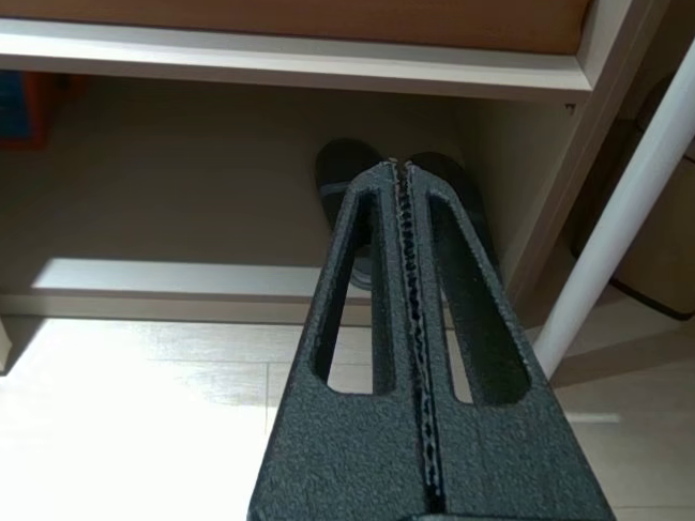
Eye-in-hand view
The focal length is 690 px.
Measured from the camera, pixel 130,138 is 105.2 centimetres away.
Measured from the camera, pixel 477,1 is 65.1 centimetres away.
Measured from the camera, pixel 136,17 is 64.4 centimetres away.
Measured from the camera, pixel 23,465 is 79.5 centimetres away.
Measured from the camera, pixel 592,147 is 72.2 centimetres away.
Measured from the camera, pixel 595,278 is 74.5 centimetres away.
